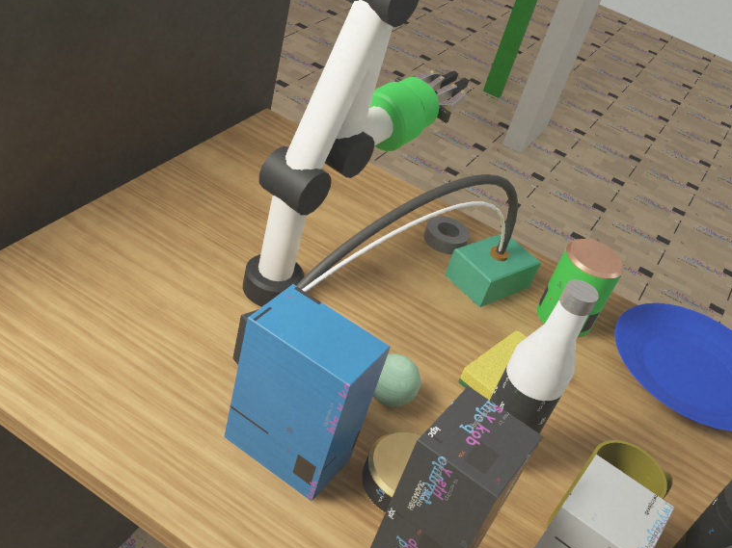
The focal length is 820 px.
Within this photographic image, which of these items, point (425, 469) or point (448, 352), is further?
point (448, 352)

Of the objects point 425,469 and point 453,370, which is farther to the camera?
point 453,370

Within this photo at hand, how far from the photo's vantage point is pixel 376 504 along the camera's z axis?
78.3cm

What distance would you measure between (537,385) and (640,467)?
0.125m

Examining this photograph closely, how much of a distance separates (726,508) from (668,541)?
118 millimetres

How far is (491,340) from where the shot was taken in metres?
1.012

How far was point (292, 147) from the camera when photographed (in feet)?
2.819

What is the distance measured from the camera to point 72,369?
82.9 cm

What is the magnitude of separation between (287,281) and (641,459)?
1.399ft

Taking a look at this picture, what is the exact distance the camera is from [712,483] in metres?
0.916

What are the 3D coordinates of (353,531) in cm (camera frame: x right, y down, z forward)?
(-1.2, 23.9, 76.4)

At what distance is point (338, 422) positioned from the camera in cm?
70.3

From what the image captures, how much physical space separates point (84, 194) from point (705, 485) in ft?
2.631

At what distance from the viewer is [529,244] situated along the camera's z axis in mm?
2903

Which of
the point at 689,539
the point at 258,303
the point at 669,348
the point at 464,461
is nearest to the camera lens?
the point at 464,461

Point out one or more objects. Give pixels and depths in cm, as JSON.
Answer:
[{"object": "box", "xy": [303, 389], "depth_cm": 70.8}, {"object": "plate", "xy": [689, 363], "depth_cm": 106.3}, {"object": "ball", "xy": [397, 381], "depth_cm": 85.4}]

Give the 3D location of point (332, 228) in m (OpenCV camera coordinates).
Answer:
(-0.045, -0.061, 1.109)

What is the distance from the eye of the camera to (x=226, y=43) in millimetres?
1119
